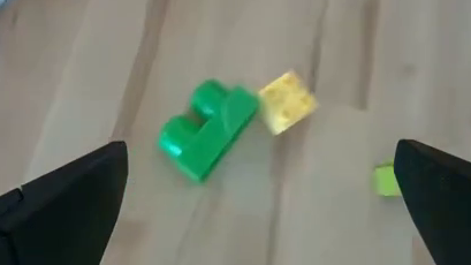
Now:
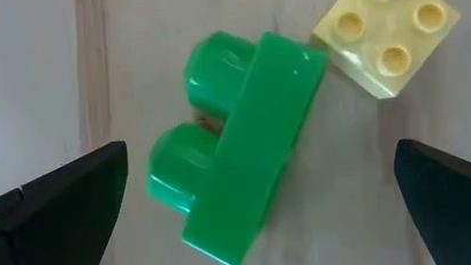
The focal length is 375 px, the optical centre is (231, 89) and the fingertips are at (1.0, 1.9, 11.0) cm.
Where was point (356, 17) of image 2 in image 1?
[274, 92]
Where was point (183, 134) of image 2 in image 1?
[184, 120]
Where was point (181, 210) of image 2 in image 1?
[176, 153]
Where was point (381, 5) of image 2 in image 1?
[286, 90]
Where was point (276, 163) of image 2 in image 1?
[221, 146]
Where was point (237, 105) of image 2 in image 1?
[214, 115]
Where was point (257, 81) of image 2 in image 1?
[226, 107]
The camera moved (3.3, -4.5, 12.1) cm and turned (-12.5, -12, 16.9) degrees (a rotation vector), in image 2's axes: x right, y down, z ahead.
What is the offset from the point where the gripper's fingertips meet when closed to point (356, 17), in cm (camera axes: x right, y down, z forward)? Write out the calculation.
Match in image 1: (274, 92)
Lens distortion: small, but the shift is too small to rely on once the turn is undone
Depth by eye ≈ 11.0 cm
Right of the camera = (x − centre x) × depth / focal length = (356 − 231) × 11.0 / 375 = 3.7 cm
Down from the camera = (y − centre y) × depth / focal length = (17 − 89) × 11.0 / 375 = -2.1 cm
Offset = (right, down, depth) − fingertips = (3.7, -2.1, 11.0) − (1.0, 1.9, 11.0) = (2.7, -4.0, 0.0) cm
If I closed now, would that point be between the fingertips? no
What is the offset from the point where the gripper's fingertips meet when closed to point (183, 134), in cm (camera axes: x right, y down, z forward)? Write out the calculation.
Match in image 1: (184, 120)
Lens distortion: small
Without the rotation = (184, 120) rotated by (12.5, 12, -16.9) degrees = (261, 39)
Shift in y = 39 − 134 = -95 px
Pixels from centre = 39 − 89 = -50 px
Depth = (focal length × move down − pixels from centre × move ahead) / shift = (375 × (-4.5) − (-50) × 12.1) / (-95) = (-1687.5 − (-605)) / (-95) = -1082.5 / (-95) = 11.4 cm
Right of the camera = (x − centre x) × depth / focal length = (183 − 231) × 11.4 / 375 = -1.5 cm
Down from the camera = (y − centre y) × depth / focal length = (134 − 89) × 11.4 / 375 = 1.4 cm
Offset = (right, down, depth) − fingertips = (-1.5, 1.4, 11.4) − (1.0, 1.9, 11.0) = (-2.5, -0.5, 0.4) cm
If I closed now, would that point be between the fingertips? maybe
